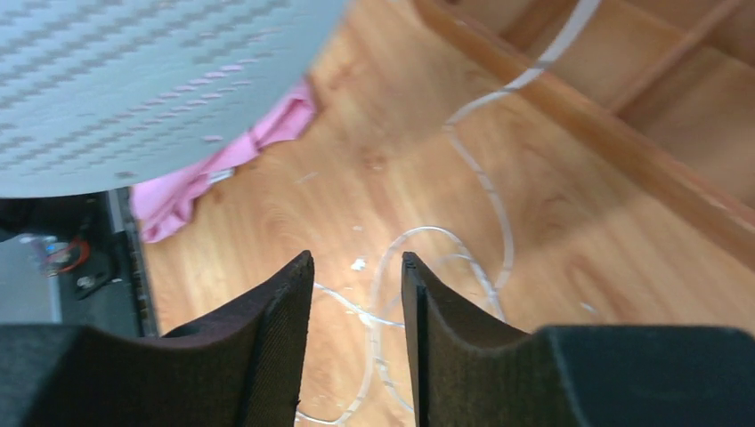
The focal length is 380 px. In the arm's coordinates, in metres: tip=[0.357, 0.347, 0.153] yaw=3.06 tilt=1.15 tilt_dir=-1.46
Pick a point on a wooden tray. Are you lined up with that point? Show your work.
Wooden tray: pixel (645, 89)
Spot straight below the gripper: (442, 282)
Error right in the picture ≈ 0.128 m
Error up in the picture ≈ 0.101 m
Picture right, in the arm's axes = (cos(yaw), sin(yaw)) = (cos(3.06), sin(3.06)) = (-0.997, 0.082)
Picture up, in the arm's axes = (-sin(yaw), cos(yaw)) = (-0.082, -0.997)
Move = error right × picture right + error up × picture up = 0.128 × (-0.997, 0.082) + 0.101 × (-0.082, -0.997) = (-0.136, -0.090) m
Target = tip + move = (0.357, 0.347) + (-0.136, -0.090) = (0.221, 0.257) m
Distance to move = √((-0.136)² + (-0.090)²) = 0.163 m
Lined up (within 0.02 m)? 0.163 ≥ 0.02, so no
